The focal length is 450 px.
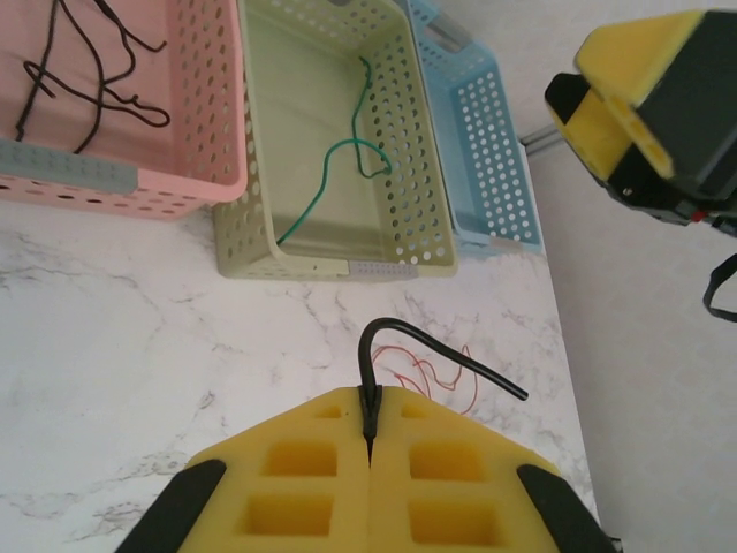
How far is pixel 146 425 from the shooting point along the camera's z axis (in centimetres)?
27.7

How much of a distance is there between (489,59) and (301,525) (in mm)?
681

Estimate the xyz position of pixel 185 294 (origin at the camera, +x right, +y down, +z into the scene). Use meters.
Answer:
(-0.127, 0.013, 0.316)

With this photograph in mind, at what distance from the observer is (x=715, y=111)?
153 millimetres

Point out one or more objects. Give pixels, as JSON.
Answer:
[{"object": "thin black cable", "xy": [367, 360]}]

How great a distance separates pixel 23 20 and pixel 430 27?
1.377 feet

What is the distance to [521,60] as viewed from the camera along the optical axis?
2.227 ft

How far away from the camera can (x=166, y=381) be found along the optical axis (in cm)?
29.1

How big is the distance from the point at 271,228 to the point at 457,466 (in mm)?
227

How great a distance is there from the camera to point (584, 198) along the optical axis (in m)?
0.83

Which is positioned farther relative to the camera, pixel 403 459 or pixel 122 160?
pixel 122 160

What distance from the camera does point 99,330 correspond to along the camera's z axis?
0.27 metres

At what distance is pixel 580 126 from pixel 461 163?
1.339 feet

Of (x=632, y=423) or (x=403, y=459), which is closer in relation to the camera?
(x=403, y=459)

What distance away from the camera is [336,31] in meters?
0.47

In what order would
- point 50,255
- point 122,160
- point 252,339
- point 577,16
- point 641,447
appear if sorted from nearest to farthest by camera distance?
1. point 50,255
2. point 122,160
3. point 252,339
4. point 577,16
5. point 641,447

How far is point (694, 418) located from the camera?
2.233ft

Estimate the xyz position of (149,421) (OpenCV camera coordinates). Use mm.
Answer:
(-136, 91, 278)
